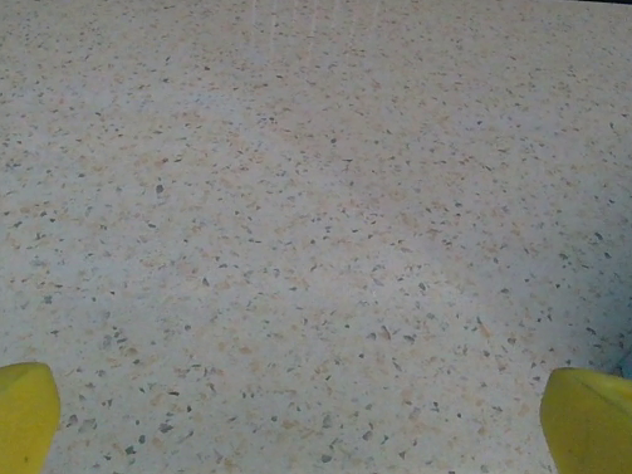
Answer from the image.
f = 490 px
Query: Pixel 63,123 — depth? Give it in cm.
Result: Roughly 24.9 cm.
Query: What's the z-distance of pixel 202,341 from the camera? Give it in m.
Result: 0.182 m from the camera.
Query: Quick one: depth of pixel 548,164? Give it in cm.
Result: 27.3 cm or so.
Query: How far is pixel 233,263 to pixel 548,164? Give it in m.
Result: It comes to 0.184 m.
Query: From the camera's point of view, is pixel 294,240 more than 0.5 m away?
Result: no
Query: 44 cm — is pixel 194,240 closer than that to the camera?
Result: yes
